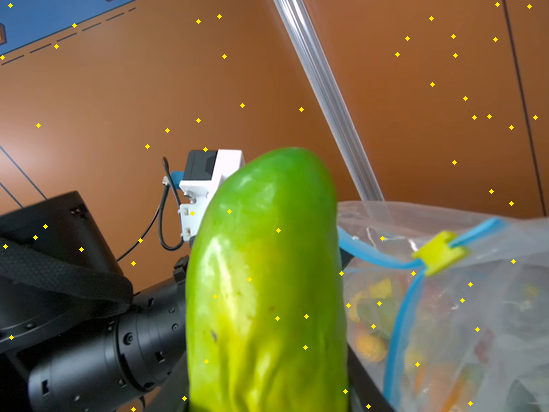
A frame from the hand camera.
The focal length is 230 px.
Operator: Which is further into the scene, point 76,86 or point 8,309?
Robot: Point 76,86.
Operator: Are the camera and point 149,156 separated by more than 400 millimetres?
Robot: Yes.
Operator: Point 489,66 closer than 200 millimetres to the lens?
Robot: No.
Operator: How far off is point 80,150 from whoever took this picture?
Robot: 434 millimetres.
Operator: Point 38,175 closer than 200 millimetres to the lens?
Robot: No.
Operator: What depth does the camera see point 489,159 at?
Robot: 419 millimetres.
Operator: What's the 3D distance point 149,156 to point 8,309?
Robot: 413 millimetres.
